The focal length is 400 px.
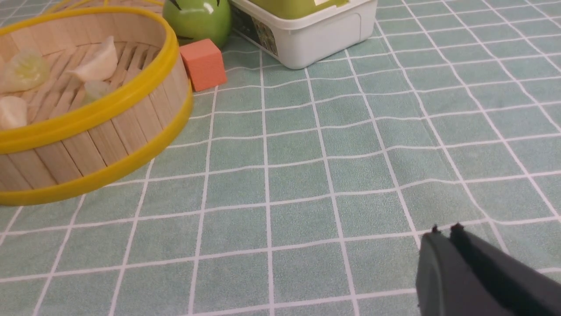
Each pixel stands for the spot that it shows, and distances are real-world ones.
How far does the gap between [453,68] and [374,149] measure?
146 millimetres

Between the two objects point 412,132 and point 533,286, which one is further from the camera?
point 412,132

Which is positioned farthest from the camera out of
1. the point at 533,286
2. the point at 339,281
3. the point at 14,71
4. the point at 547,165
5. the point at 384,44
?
the point at 384,44

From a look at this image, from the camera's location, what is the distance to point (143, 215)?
30.0cm

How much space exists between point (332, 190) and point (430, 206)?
69mm

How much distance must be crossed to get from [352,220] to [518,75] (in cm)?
23.7

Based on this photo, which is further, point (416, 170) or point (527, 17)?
point (527, 17)

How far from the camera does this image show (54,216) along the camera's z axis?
1.010 ft

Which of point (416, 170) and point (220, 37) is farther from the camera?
point (220, 37)

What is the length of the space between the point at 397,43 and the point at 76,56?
0.357m

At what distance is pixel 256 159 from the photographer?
1.094 ft

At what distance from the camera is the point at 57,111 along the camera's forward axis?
1.192 ft

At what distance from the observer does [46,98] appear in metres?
0.382

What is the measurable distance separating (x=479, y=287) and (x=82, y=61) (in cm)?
45.7

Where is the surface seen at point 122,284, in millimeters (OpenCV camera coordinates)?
(-107, 77, 258)

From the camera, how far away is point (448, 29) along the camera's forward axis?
459 millimetres

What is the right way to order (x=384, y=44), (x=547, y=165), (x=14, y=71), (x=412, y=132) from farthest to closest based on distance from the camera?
(x=384, y=44), (x=14, y=71), (x=412, y=132), (x=547, y=165)

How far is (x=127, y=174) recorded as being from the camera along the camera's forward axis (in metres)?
0.334

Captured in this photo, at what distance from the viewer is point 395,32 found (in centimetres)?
46.7

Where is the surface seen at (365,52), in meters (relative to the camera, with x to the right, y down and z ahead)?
(0.085, -0.125, 0.441)

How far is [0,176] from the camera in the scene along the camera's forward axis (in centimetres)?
29.6

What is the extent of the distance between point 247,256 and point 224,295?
0.030m

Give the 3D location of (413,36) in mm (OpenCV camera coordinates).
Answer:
(142, -147, 455)
